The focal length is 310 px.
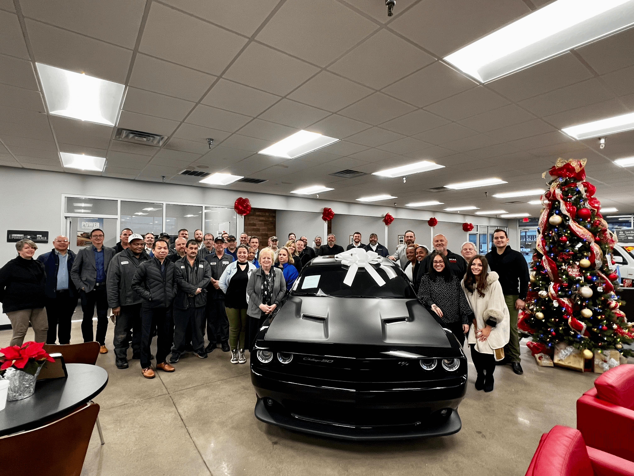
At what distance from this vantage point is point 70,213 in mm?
6387

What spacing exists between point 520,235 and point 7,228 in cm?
2101

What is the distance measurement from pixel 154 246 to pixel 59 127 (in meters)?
2.05

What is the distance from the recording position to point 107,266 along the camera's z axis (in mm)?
4180

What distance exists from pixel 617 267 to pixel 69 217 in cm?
979

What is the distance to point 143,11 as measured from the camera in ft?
6.31

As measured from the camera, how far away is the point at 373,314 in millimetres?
2354

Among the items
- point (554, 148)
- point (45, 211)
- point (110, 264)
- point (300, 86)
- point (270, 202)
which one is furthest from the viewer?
point (270, 202)

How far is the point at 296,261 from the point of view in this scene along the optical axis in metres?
5.58

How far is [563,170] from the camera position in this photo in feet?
12.1

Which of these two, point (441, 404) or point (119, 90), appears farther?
point (119, 90)

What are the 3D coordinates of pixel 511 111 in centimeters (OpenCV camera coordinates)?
(211, -137, 335)

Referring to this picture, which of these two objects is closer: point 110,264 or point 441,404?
point 441,404

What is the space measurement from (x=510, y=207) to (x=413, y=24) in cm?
1217

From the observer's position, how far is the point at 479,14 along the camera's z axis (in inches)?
76.9

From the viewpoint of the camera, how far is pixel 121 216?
23.0 ft

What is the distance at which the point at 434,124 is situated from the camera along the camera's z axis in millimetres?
3777

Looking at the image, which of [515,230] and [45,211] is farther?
[515,230]

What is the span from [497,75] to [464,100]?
496 mm

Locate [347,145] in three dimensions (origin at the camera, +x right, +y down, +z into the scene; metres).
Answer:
(0.46, -1.39, 4.62)

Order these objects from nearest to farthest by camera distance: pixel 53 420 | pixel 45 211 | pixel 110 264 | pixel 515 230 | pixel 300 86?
pixel 53 420
pixel 300 86
pixel 110 264
pixel 45 211
pixel 515 230

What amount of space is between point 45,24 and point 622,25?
3.75 metres

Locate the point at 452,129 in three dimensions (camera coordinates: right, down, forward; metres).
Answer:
(1.72, -1.38, 3.95)
